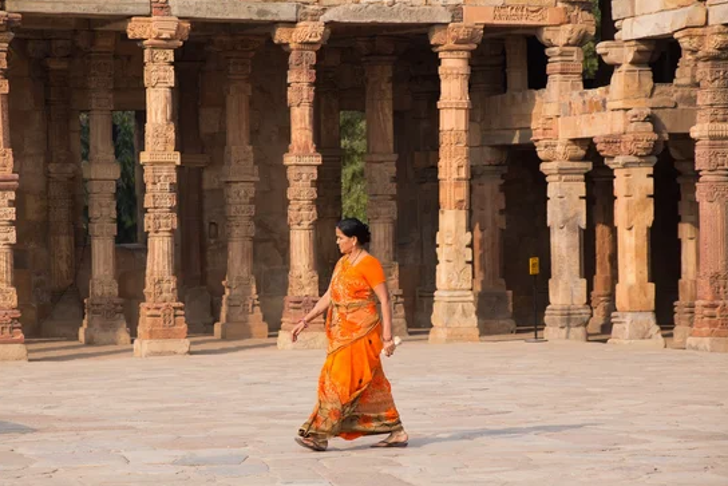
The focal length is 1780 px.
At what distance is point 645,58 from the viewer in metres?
23.3

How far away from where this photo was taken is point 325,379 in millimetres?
12307

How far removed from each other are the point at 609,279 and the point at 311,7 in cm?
735

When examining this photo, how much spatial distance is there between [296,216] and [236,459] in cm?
1257

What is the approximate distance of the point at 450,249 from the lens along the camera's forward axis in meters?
24.6

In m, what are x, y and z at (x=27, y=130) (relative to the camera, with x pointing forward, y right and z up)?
(26.64, -5.05, 1.69)

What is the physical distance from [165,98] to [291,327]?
11.4 feet

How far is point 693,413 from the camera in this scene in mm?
14528

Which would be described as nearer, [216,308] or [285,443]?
[285,443]

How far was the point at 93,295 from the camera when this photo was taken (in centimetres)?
2516

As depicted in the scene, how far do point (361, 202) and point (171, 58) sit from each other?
21993 millimetres

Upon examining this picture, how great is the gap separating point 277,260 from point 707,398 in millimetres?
13315

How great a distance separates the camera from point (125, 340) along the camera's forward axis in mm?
25097

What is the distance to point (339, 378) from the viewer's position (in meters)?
12.2

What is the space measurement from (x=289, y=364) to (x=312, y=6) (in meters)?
5.41

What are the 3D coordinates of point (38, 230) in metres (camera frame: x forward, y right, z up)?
(26.78, -4.91, 0.18)

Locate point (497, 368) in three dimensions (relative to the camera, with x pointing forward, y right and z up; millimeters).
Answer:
(19870, 1489, -1407)

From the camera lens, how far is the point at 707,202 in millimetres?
22400

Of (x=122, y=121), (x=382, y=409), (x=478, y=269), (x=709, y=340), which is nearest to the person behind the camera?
(x=382, y=409)

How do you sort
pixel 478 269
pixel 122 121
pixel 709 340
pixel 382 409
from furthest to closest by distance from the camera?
pixel 122 121
pixel 478 269
pixel 709 340
pixel 382 409

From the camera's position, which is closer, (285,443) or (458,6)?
(285,443)

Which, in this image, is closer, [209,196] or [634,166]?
[634,166]

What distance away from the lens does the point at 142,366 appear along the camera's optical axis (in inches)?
834
